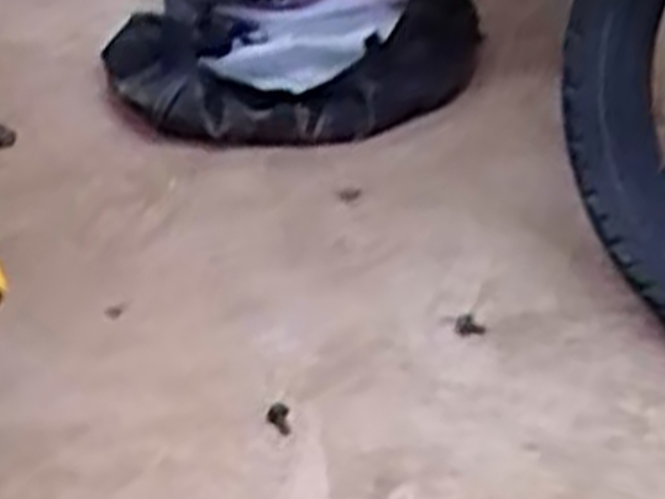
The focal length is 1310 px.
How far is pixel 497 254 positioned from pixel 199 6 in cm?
43.1

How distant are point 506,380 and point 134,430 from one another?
0.24 m

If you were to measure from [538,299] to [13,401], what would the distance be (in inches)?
14.01

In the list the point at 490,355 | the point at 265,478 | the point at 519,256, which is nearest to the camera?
the point at 265,478

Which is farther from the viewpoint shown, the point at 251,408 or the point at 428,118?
the point at 428,118

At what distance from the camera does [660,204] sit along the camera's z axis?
2.853 ft

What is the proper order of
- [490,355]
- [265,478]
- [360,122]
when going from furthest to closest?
1. [360,122]
2. [490,355]
3. [265,478]

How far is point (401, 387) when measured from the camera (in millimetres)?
850

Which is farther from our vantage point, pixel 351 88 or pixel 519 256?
pixel 351 88

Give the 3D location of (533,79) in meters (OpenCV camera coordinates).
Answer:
(0.176, -0.149, 1.156)

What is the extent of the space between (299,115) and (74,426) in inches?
14.21

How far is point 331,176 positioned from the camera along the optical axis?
1.04 metres

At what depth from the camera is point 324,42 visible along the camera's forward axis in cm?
118.3

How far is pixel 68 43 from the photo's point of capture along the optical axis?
49.02 inches

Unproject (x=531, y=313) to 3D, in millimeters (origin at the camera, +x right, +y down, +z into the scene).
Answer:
(131, 42, 870)

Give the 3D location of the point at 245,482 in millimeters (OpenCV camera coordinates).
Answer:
(-51, 136, 764)

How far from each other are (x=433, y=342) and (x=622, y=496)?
0.17 meters

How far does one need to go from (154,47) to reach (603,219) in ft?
1.61

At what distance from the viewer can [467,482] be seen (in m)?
0.76

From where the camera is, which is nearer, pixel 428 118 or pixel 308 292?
pixel 308 292

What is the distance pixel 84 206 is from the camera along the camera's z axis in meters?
1.06

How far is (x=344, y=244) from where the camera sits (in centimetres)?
98.4

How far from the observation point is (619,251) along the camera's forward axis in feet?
2.81
